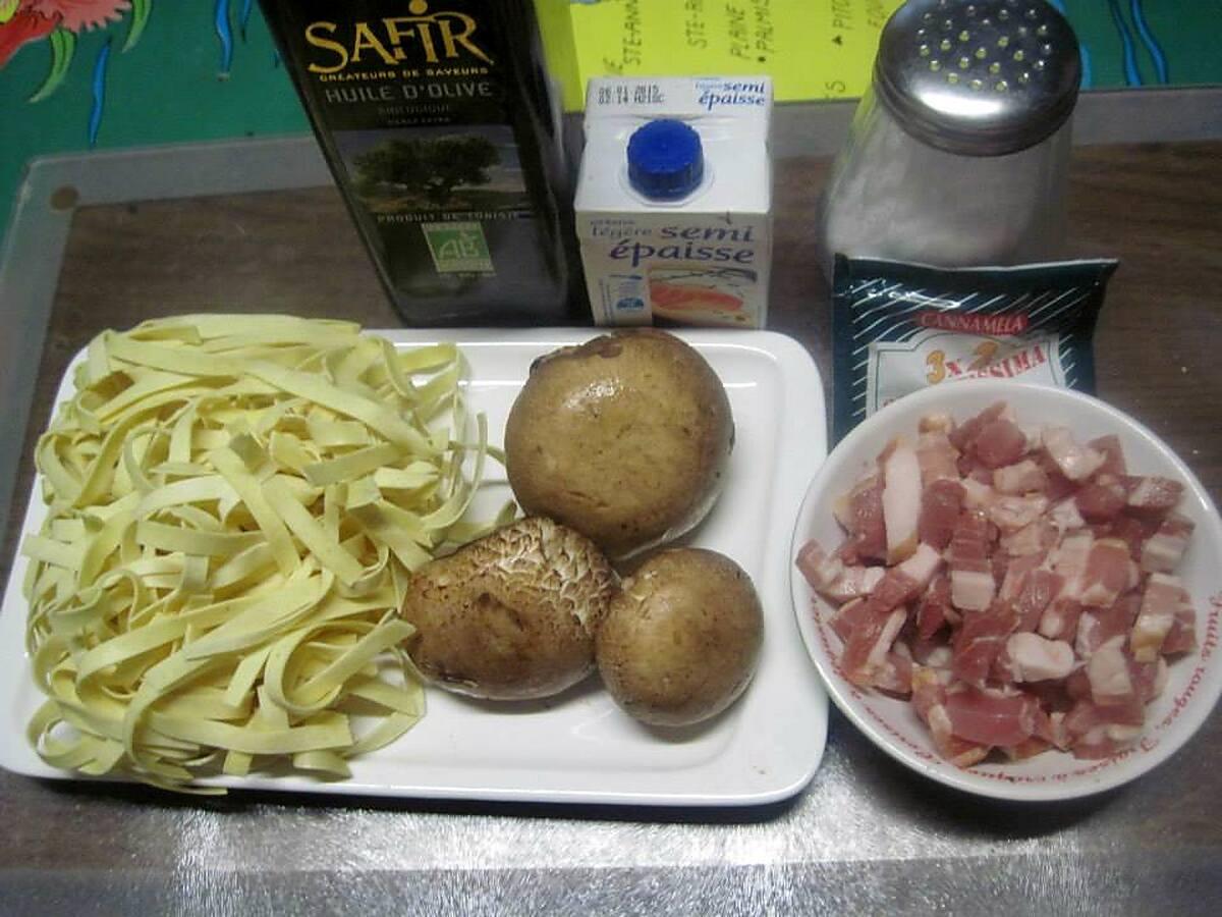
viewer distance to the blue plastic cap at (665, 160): 0.514 metres
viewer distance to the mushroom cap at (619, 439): 0.506 metres
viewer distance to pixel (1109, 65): 0.661 metres
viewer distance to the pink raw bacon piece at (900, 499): 0.503 metres
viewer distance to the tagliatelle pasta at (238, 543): 0.520 metres
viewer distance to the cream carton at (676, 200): 0.524 metres
